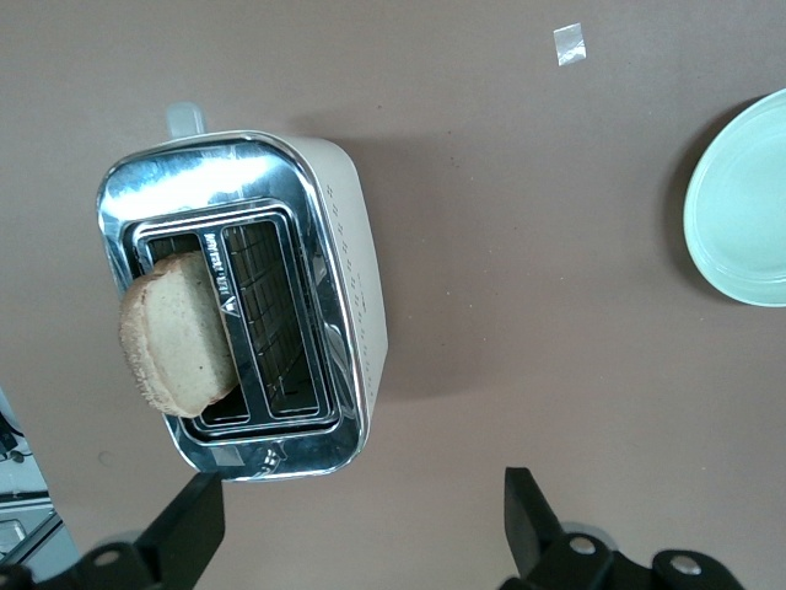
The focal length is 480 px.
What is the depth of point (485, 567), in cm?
60.5
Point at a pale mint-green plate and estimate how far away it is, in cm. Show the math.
Location: (743, 203)
Opposite edges: (735, 118), (735, 298)
Size in the image = 298 - 118 = 180 px
Physical size ≈ 16.6 cm
Depth = focal length · physical size / size in the image = 480 · 16.6 / 180 = 44.3 cm
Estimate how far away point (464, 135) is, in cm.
45.0
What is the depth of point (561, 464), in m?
0.55
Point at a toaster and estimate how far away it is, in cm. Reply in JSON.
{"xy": [350, 283], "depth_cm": 33.5}
